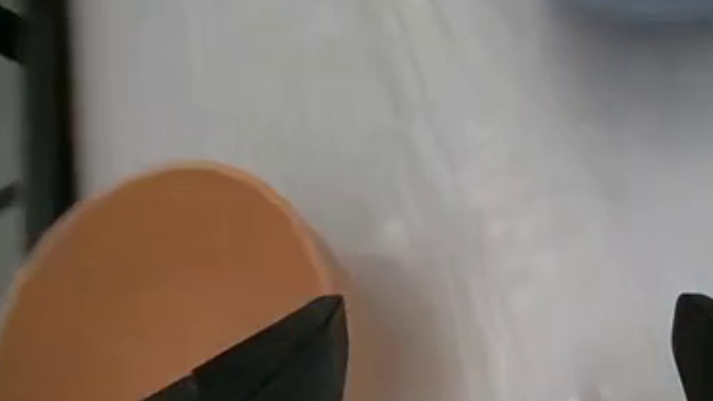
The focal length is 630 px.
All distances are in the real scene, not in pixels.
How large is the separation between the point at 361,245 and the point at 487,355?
7.7 centimetres

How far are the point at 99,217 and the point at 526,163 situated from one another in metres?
0.169

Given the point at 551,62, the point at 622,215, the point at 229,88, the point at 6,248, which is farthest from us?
the point at 6,248

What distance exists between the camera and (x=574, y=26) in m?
0.265

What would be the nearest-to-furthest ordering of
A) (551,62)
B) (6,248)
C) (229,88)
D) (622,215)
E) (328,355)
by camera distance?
(328,355), (622,215), (551,62), (229,88), (6,248)

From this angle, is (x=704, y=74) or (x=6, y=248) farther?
(x=6, y=248)

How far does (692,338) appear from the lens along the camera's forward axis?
9.1 centimetres

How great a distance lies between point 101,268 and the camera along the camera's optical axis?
0.869 feet

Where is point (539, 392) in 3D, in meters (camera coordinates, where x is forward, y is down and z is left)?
(0.220, 0.070, -0.067)

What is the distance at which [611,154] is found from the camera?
0.777 feet

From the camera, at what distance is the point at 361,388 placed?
20.0cm

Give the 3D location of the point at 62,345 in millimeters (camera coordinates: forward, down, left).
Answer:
(261, 57, 113)

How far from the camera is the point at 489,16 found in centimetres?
28.9

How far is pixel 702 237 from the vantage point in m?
0.209

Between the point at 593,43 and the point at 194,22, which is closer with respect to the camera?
the point at 593,43

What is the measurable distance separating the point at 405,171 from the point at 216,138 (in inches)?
4.61

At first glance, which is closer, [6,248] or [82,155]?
[82,155]

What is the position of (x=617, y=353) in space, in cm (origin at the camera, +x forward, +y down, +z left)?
(21.0, 5.4, -9.2)

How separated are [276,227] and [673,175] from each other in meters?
0.151

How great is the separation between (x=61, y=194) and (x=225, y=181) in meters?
0.178

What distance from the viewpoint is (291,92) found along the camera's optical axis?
33.2 cm

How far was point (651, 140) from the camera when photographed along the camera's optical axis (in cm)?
23.0

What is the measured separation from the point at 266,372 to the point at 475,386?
0.172 meters
